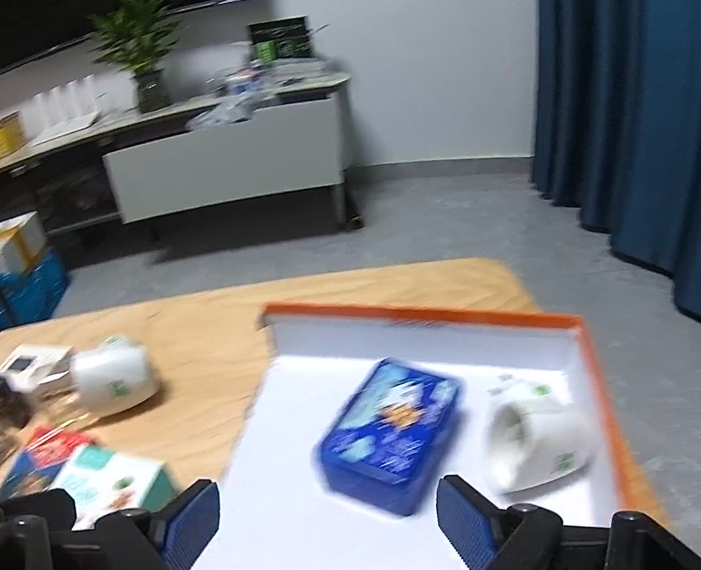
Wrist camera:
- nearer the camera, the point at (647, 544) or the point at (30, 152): the point at (647, 544)
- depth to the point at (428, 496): 10 in
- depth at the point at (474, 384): 13 in
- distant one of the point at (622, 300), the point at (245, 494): the point at (622, 300)
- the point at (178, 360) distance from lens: 15 in
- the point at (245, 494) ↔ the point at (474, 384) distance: 7 in
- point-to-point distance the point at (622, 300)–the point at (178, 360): 42 in
